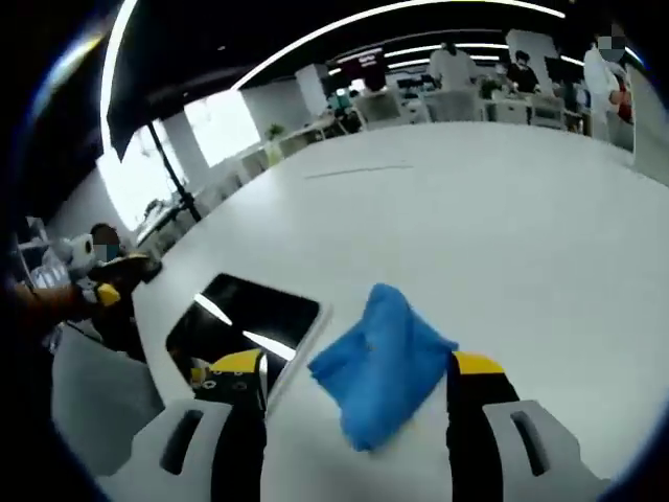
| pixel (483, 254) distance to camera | 0.192 metres |
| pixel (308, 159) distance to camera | 0.806 metres |
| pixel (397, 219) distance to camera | 0.289 metres |
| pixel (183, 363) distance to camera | 0.192 metres |
